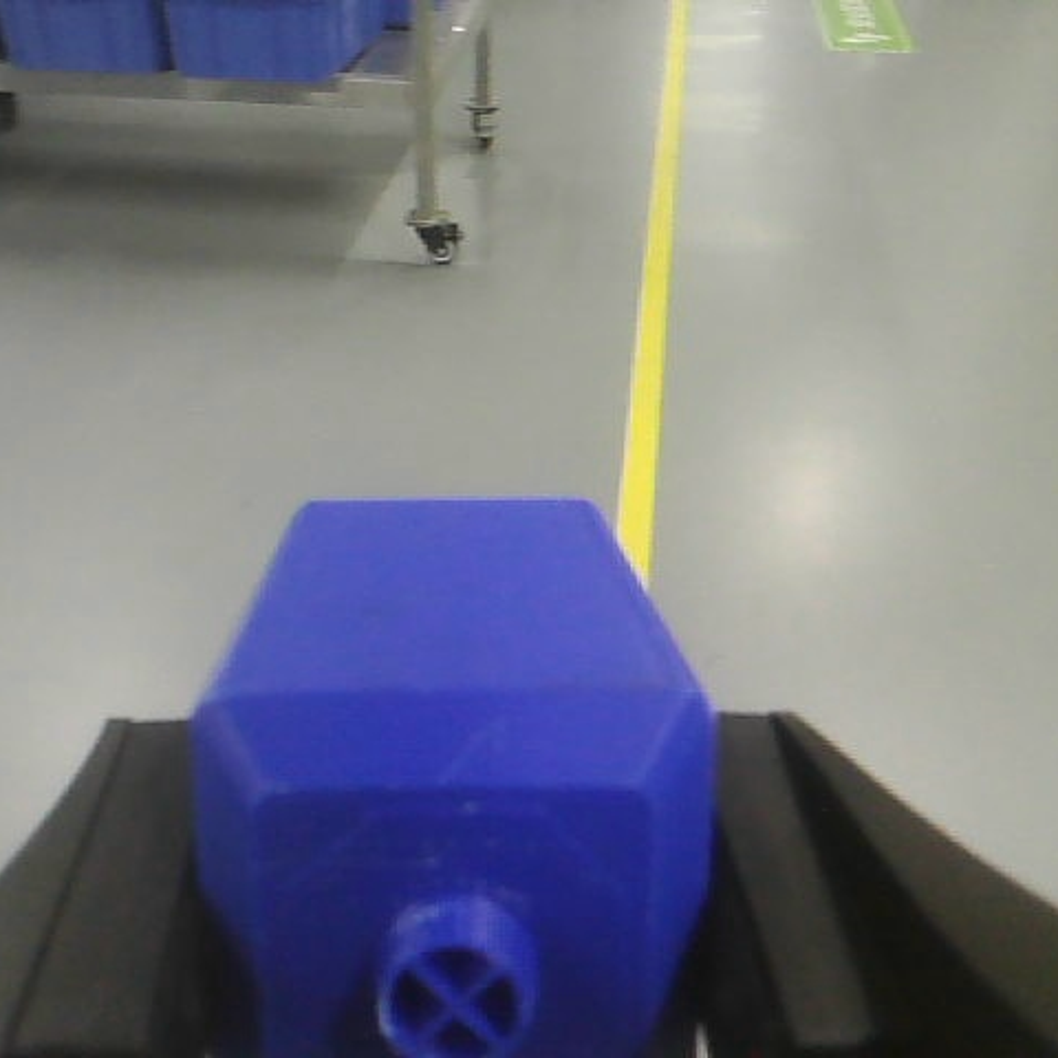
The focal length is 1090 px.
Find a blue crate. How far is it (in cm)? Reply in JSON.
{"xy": [51, 34], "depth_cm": 227.2}
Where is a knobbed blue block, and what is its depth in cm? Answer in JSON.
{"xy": [455, 728], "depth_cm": 8.8}
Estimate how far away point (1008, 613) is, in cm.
153.3
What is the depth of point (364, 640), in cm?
10.3
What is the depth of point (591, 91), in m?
3.403
